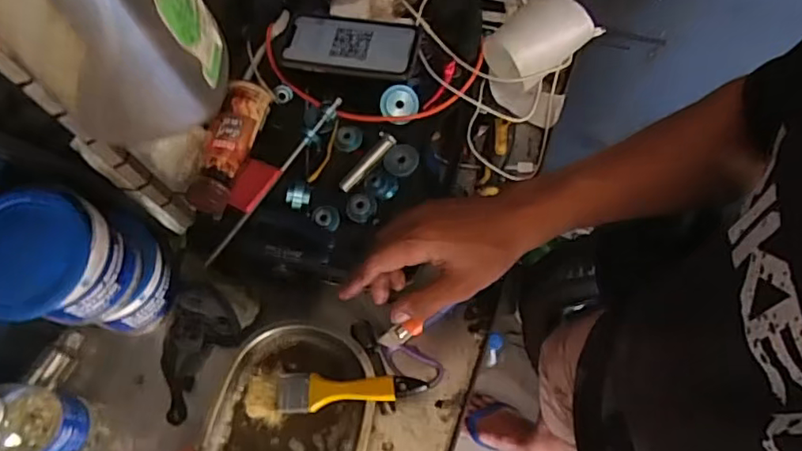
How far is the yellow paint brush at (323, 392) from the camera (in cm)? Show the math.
Edge pixels: (245, 390), (426, 390)
True size across the view: about 17.4 cm
Apparent size = 426 - 245 = 181 px
Focal length: about 590 px
Distance from the camera = focal length * true size / apparent size = 590 * 17.4 / 181 = 56.7 cm
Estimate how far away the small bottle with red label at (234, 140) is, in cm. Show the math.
Edge pixels: (255, 83), (198, 211)
True size across the view: about 14.7 cm
Apparent size = sqrt((255 - 198)^2 + (211 - 83)^2) = 140 px
Distance from the camera = focal length * true size / apparent size = 590 * 14.7 / 140 = 62.0 cm
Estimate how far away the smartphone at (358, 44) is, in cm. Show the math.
Edge pixels: (287, 41), (416, 56)
True size across the view: about 14.6 cm
Apparent size = sqrt((416 - 287)^2 + (56 - 41)^2) = 130 px
Distance from the camera = focal length * true size / apparent size = 590 * 14.6 / 130 = 66.3 cm
